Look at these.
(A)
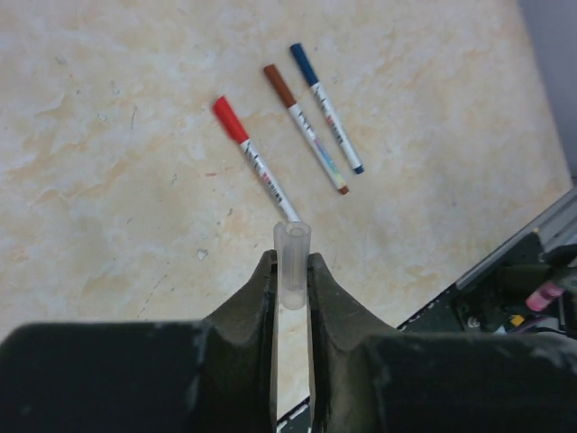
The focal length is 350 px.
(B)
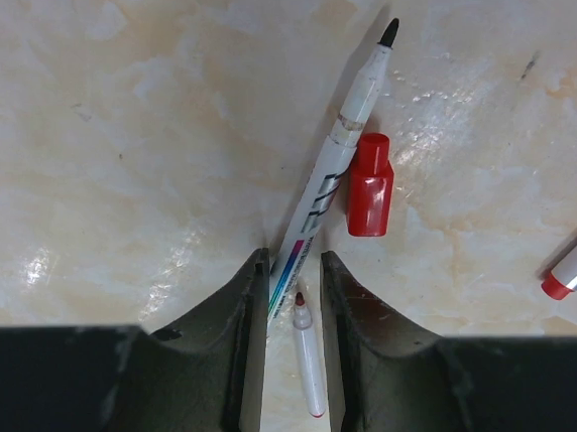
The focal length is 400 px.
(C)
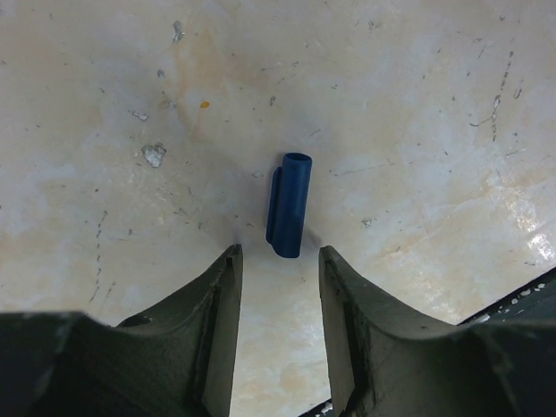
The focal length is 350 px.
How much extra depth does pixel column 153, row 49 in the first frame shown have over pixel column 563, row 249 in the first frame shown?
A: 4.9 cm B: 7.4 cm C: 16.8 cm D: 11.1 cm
B
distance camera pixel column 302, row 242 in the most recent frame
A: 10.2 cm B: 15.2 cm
B
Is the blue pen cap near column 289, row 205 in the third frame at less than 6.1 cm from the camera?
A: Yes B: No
B
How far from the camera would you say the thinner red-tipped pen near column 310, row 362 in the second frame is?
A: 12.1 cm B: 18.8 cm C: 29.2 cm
B
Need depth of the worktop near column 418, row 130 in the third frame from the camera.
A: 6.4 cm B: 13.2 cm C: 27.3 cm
B
